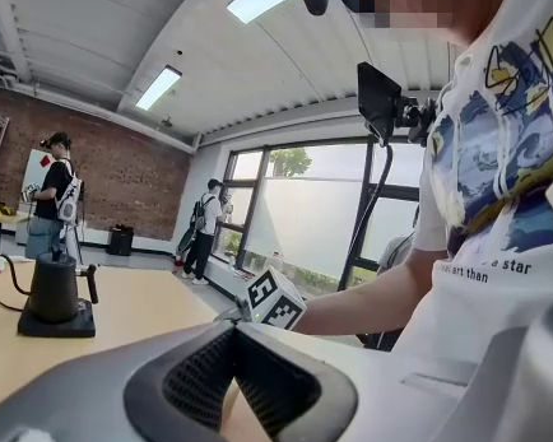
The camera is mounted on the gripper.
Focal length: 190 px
Input: Give the depth of the spot at pixel <131, 140> relative to the camera. Report lengths in m. Reply in plain English.
Output: 2.96 meters from the camera.
Input: Looking at this photo, is the spot at pixel <259, 305> or the spot at pixel <92, 114> farther from where the picture was taken? Reply in plain English.
Output: The spot at pixel <92, 114> is deeper.
Input: Depth order question: does the spot at pixel <337, 184> come after the spot at pixel <224, 129> going away from the camera?
Output: no
Input: Distance of the spot at pixel <398, 150> from the lens? Report lengths in m. Reply in plain English.
Output: Its depth is about 2.09 meters.
Input: Distance of the spot at pixel <75, 162> from the lens? Report lengths in m. Reply in plain English.
Output: Roughly 2.18 meters.
